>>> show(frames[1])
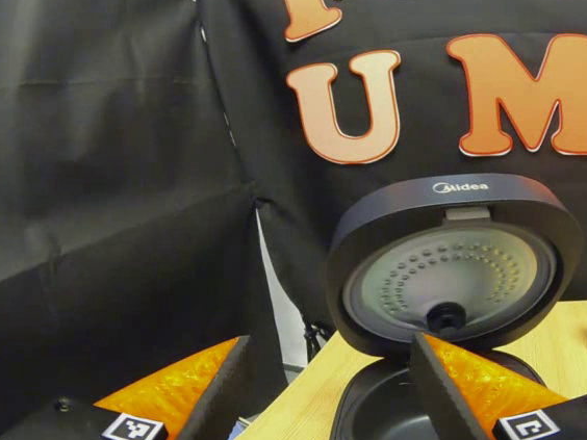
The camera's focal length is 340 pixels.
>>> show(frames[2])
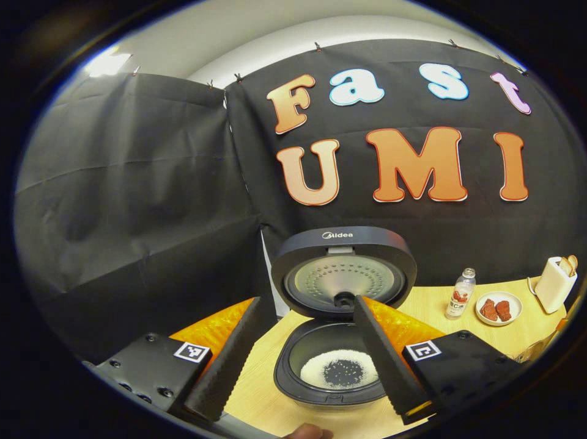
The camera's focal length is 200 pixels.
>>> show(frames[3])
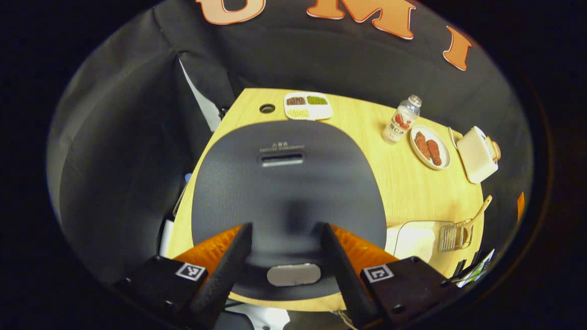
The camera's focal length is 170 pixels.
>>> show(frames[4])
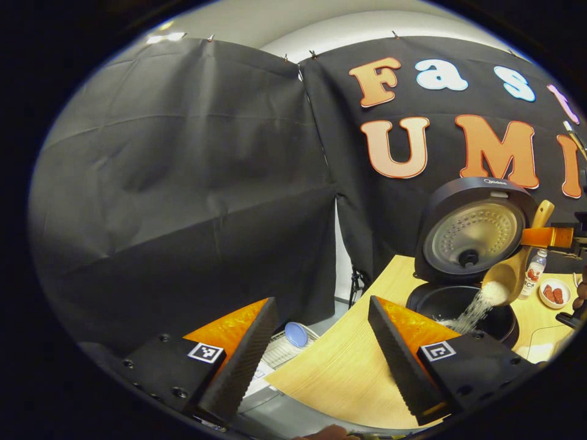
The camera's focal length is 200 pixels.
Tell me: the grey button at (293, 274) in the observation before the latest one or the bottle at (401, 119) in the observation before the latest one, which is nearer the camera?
Pretty sure it's the grey button.
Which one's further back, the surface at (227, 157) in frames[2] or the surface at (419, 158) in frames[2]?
It's the surface at (227, 157) in frames[2].
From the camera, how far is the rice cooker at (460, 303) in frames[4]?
That's 26.8 cm.
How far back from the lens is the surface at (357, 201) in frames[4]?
Roughly 104.5 cm.
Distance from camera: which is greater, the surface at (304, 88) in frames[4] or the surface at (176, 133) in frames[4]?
It would be the surface at (304, 88) in frames[4].
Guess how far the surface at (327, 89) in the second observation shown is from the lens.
Around 68.8 cm.
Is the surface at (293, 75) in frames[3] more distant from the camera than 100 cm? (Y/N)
N
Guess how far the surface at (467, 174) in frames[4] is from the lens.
That's 52.2 cm.
